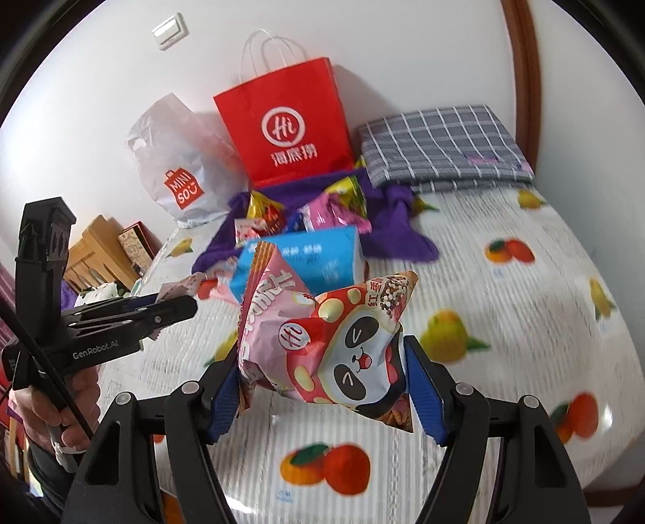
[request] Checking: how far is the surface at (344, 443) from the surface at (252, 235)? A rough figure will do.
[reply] 343 mm.
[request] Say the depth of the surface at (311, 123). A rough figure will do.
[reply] 408 mm.
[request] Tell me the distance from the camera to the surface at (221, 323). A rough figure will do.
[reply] 326 mm.
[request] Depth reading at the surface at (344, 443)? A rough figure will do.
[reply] 189 mm.
